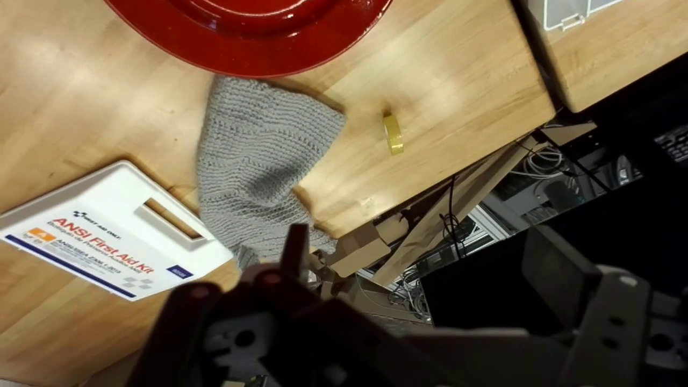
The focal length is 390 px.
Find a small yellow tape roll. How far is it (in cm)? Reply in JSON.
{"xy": [393, 130], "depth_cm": 43.8}
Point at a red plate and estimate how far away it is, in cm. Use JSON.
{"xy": [244, 38], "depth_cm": 35.9}
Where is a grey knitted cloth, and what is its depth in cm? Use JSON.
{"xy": [271, 129], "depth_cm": 43.5}
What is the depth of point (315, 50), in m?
0.370
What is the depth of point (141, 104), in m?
0.405
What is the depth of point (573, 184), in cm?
196.8
